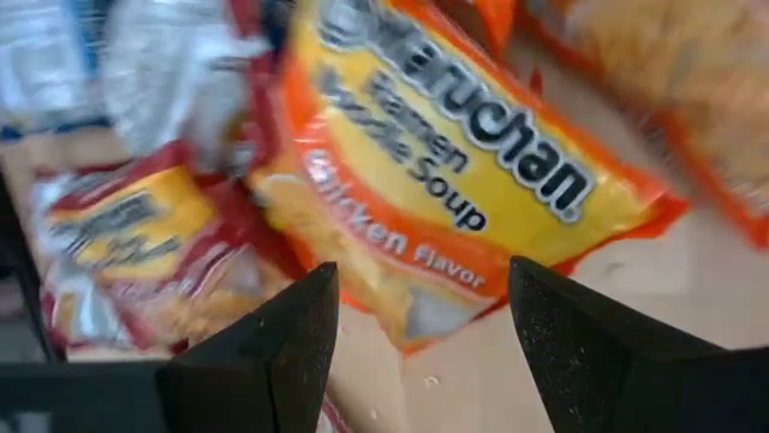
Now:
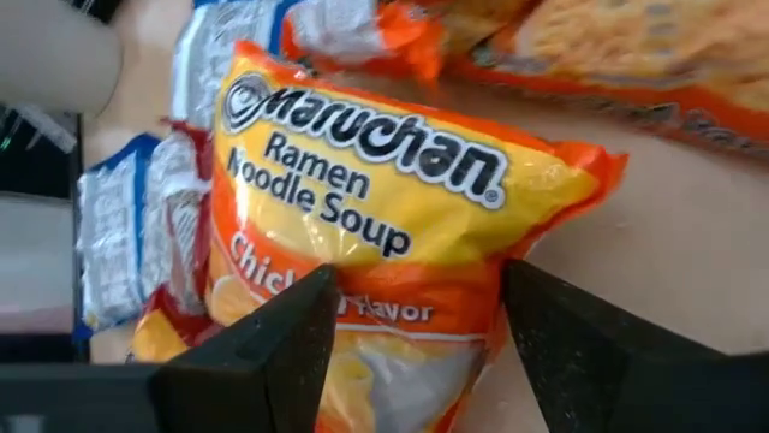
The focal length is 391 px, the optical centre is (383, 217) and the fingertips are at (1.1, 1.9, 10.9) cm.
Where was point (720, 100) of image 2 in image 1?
[679, 132]
